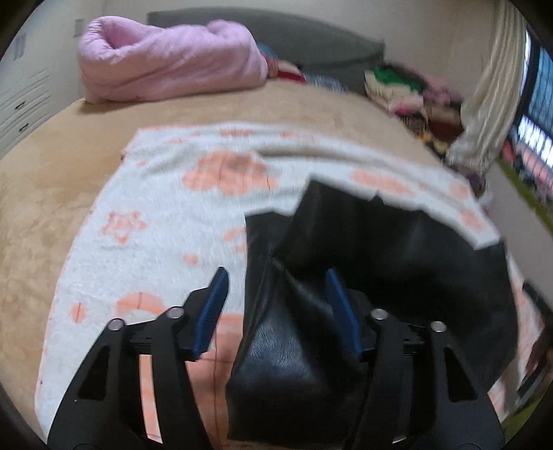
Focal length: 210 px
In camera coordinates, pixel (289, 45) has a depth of 129.5cm.
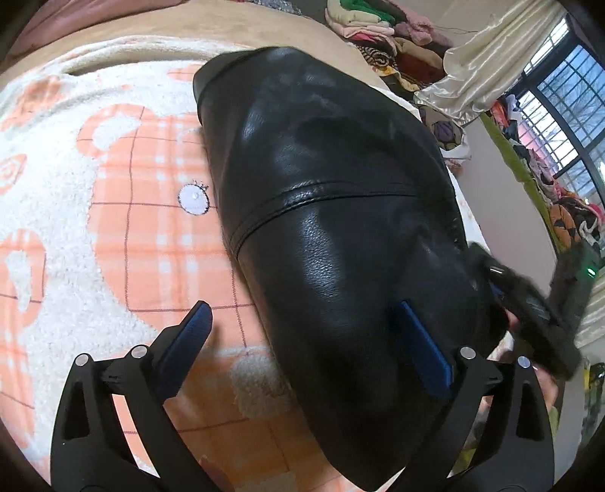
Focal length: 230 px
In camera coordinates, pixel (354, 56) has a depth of 73.1cm.
